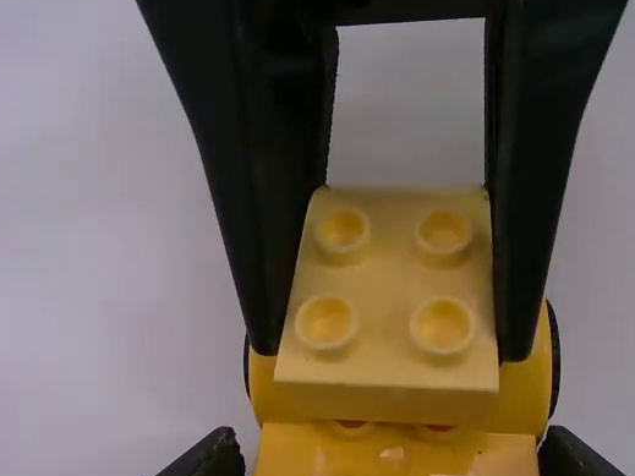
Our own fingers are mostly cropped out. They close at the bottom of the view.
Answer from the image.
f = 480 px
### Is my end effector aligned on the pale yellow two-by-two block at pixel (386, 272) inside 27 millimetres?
No

